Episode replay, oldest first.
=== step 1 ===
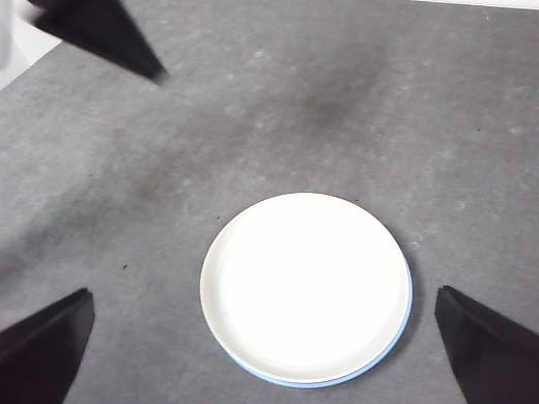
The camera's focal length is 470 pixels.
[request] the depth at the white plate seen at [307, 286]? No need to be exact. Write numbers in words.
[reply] forty-eight centimetres
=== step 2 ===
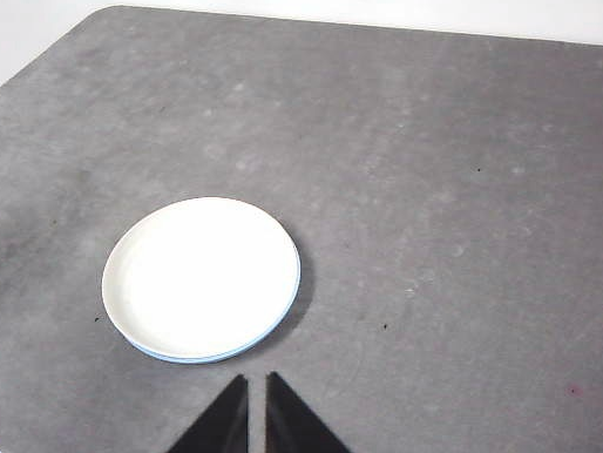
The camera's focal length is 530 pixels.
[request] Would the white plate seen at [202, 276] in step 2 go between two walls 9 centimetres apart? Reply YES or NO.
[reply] NO
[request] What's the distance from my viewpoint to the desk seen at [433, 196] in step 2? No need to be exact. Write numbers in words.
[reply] fifty-nine centimetres
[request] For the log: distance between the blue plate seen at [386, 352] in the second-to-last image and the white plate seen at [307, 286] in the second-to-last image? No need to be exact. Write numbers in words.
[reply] ten centimetres
